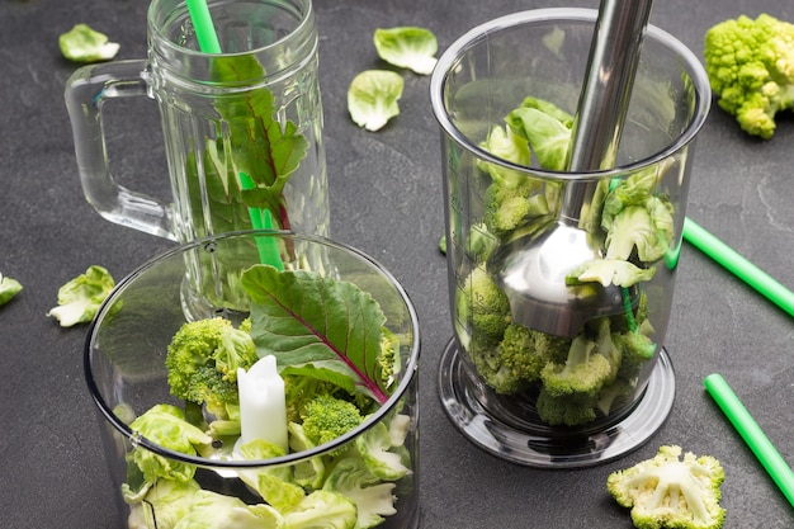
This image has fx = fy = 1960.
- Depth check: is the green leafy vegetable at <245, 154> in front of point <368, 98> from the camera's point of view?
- yes
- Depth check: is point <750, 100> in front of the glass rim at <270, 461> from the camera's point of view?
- no
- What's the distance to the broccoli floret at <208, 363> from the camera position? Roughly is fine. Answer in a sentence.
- It's roughly 826 mm from the lens.
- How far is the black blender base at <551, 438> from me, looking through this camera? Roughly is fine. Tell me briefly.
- 871 mm or so.
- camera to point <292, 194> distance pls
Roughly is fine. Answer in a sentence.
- Its depth is about 900 mm.
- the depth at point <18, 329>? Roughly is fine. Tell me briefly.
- Maybe 925 mm.
